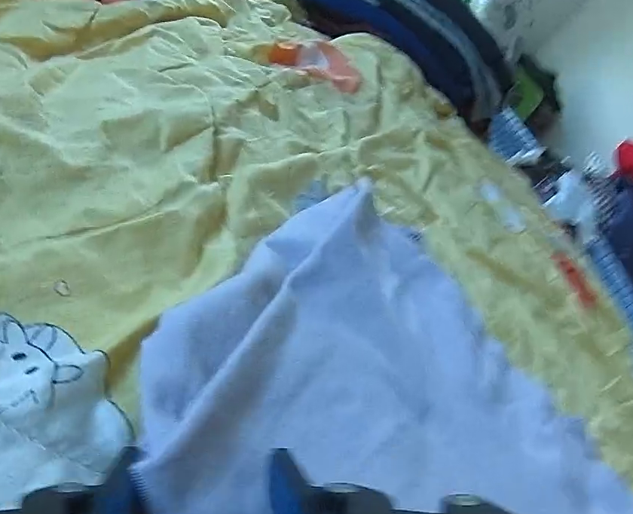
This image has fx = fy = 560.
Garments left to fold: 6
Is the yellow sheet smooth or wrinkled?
The yellow sheet is wrinkled.

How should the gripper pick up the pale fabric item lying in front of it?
Pinch an edge gently and lift slowly.

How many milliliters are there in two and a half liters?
There are 2,500 milliliters in two and a half liters.

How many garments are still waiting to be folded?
6 garments

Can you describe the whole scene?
A pale lavender piece of fabric lies on a crinkled yellow sheet printed with a white cartoon animal and some orange shapes. Dark and colorful fabrics are piled toward the back and right side. Parts of a dark gripper show along the bottom edge.

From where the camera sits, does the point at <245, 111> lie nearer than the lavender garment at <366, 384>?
no

